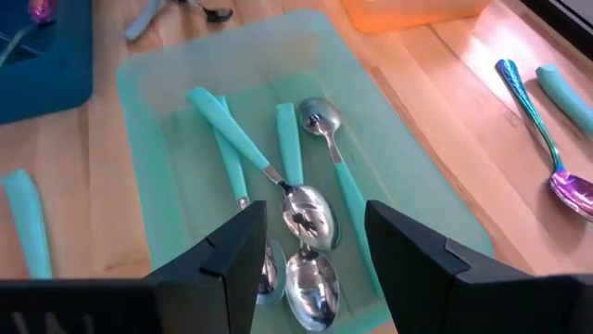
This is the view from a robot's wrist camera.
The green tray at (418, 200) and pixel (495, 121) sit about 4.9 inches from each other.
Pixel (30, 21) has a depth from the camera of 14.4 inches.
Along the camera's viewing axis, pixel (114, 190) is 10.3 inches out.
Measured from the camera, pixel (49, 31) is 14.2 inches away.
